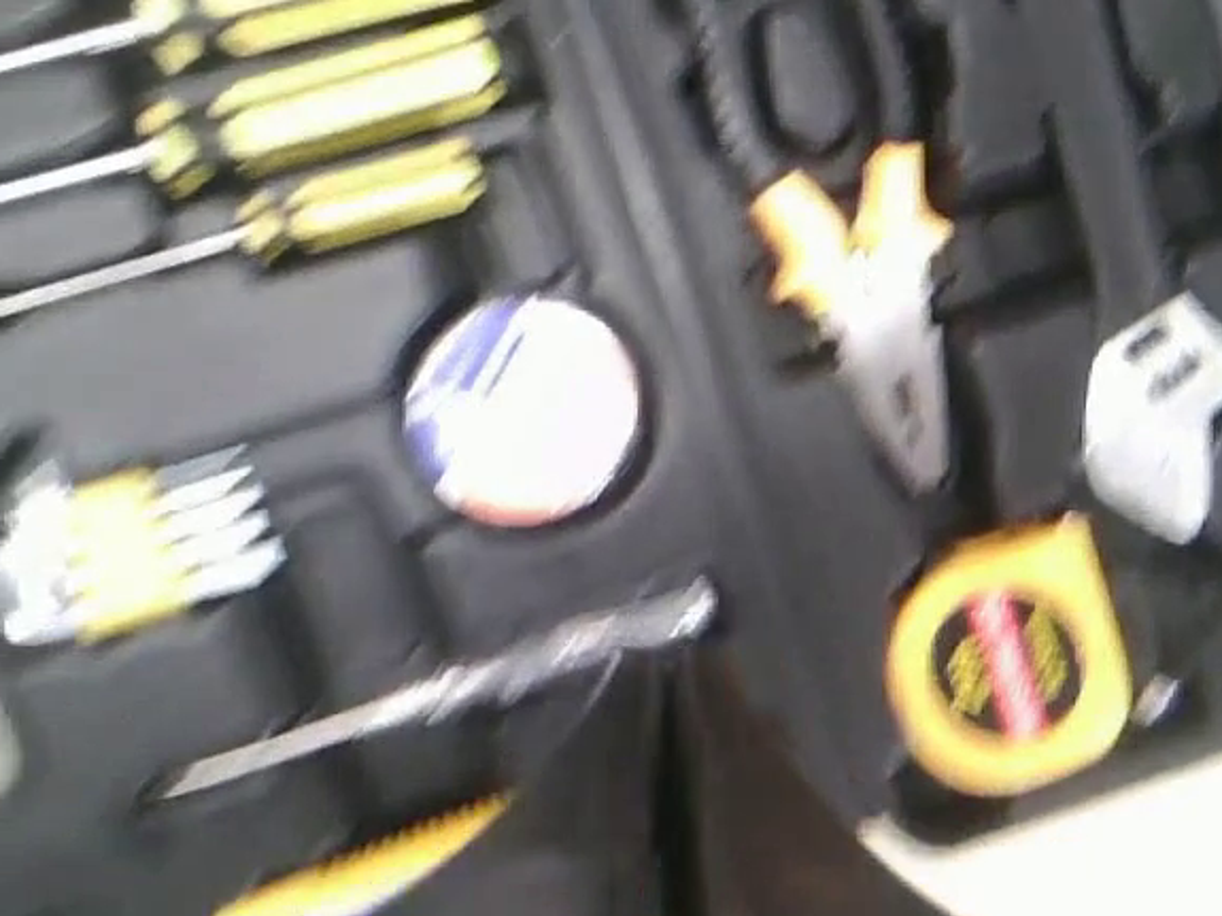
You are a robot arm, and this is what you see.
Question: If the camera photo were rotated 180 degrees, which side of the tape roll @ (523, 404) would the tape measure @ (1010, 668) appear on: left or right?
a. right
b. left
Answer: b

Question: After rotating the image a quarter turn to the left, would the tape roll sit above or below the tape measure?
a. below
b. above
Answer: a

